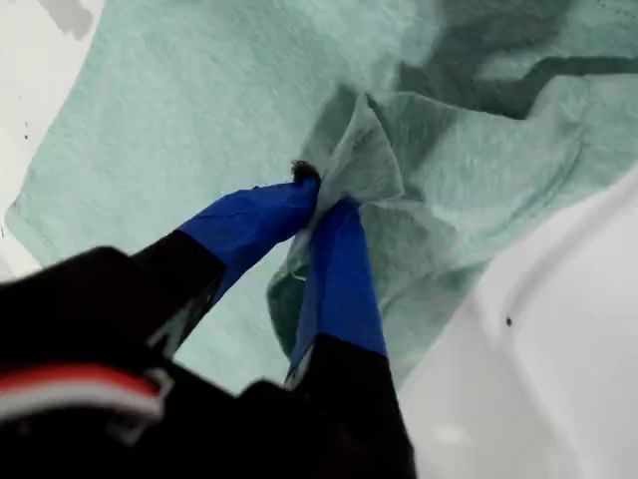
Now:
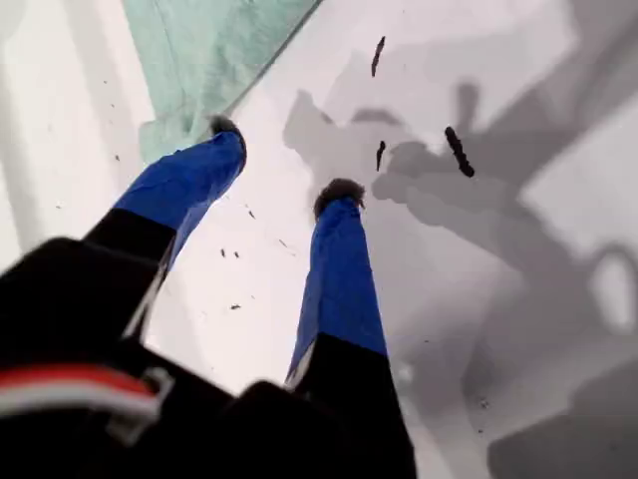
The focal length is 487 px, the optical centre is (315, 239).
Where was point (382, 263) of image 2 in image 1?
out of view
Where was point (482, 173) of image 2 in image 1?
out of view
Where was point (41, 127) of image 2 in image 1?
out of view
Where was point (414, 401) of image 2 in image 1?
out of view
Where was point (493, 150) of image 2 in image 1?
out of view
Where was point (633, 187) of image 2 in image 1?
out of view
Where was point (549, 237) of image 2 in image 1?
out of view
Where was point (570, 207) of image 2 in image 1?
out of view
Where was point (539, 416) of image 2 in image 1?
out of view
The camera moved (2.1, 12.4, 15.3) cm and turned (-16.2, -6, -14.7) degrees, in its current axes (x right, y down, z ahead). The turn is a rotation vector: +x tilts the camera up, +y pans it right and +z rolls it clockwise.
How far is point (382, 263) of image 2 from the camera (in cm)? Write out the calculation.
In image 1: out of view, so can't triangulate
Depth by eye ~ 18.4 cm
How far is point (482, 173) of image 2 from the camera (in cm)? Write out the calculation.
In image 1: out of view, so can't triangulate
Depth by eye ~ 15.3 cm
